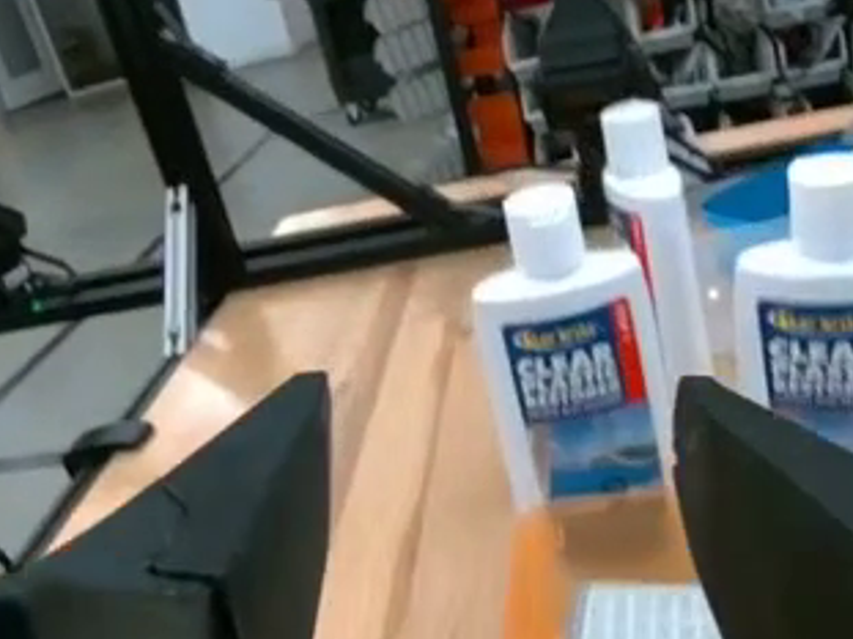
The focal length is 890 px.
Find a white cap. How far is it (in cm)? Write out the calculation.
Location: (835, 176)
Endpoints: (831, 152), (836, 259)
Span in pixels = √((836 − 831)² + (259 − 152)²) = 107 px
Actual span ≈ 3.5 cm
Depth = focal length × actual span ÷ span in pixels = 890 × 3.5 ÷ 107 = 29.1 cm
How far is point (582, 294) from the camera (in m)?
0.33
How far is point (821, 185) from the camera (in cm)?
28.2
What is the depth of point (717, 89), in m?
2.27
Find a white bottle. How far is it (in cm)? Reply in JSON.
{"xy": [560, 308], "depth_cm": 32.9}
